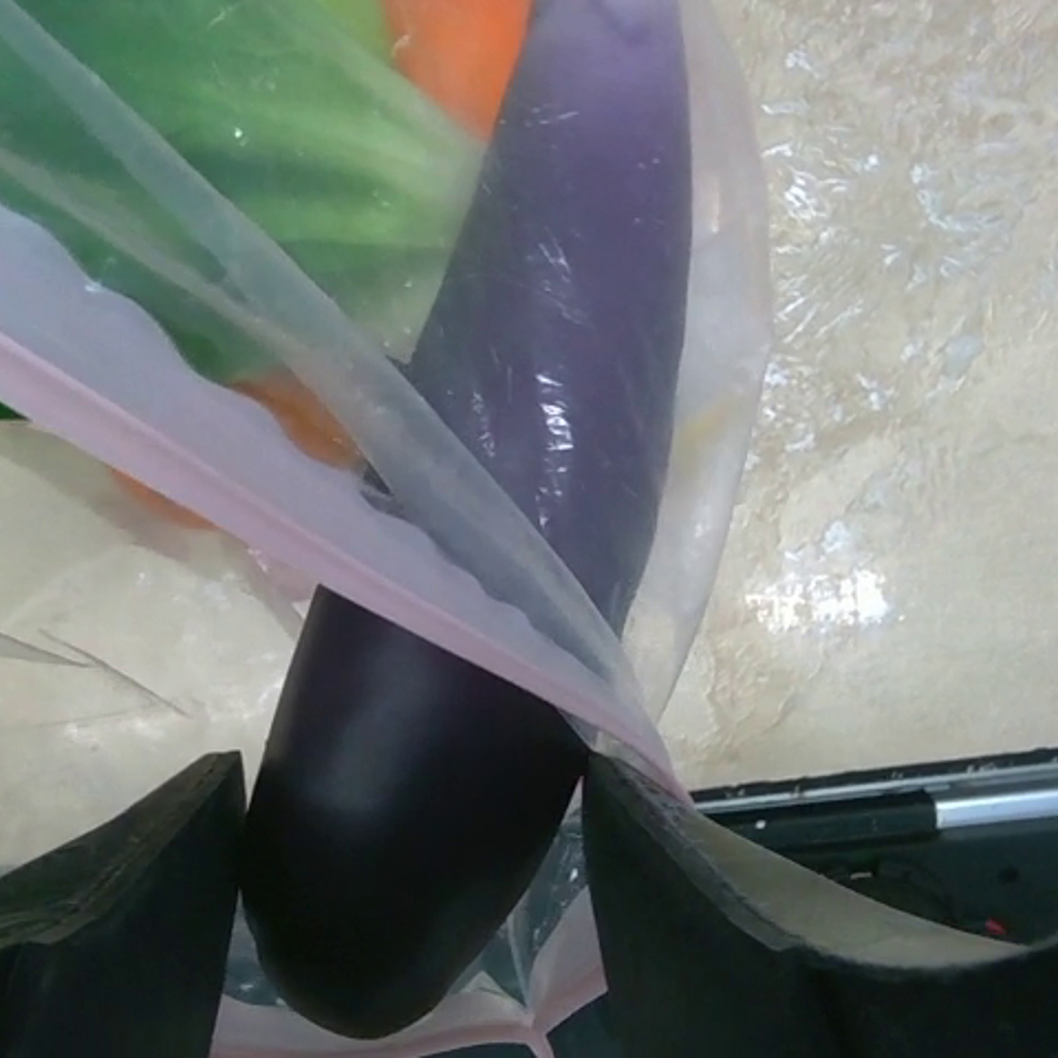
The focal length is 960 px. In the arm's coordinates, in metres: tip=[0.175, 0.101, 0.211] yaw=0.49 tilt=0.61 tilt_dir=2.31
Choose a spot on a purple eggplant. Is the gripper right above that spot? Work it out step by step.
Purple eggplant: at (422, 770)
Where the gripper would land: (413, 776)
Gap right in the picture ≈ 0.005 m
Gap up in the picture ≈ 0.009 m
Picture right, in the arm's axes = (cos(yaw), sin(yaw)) = (cos(0.49), sin(0.49)) = (0.882, 0.471)
Picture up, in the arm's axes = (-sin(yaw), cos(yaw)) = (-0.471, 0.882)
Move = gap right × picture right + gap up × picture up = 0.005 × (0.882, 0.471) + 0.009 × (-0.471, 0.882) = (0.000, 0.010) m
Target = tip + move = (0.175, 0.101) + (0.000, 0.010) = (0.175, 0.111) m
Length of the move = √(0.000² + 0.010²) = 0.010 m
Lined up (within 0.02 m)? 0.010 < 0.02, so yes
